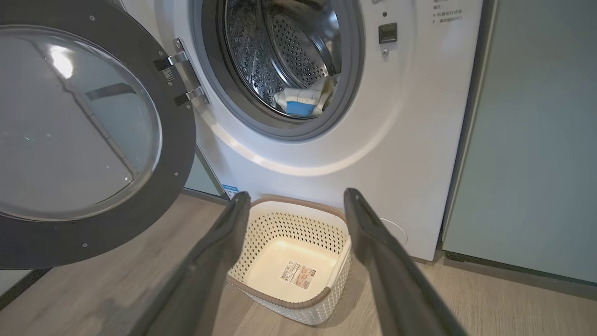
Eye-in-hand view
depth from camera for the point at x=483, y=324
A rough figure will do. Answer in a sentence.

I'd estimate 39cm.

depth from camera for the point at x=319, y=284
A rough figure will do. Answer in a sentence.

I'd estimate 51cm.

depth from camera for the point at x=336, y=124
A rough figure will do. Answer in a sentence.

I'd estimate 39cm.

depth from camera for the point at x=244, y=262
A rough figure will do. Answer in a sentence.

I'd estimate 57cm.

